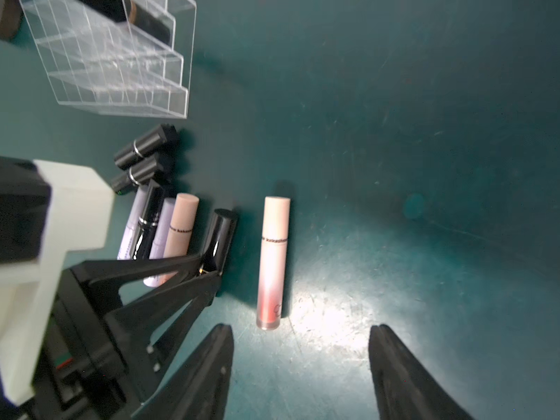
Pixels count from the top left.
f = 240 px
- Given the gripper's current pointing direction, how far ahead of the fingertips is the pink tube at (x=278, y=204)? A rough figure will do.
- 93 millimeters
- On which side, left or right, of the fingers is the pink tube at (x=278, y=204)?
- left
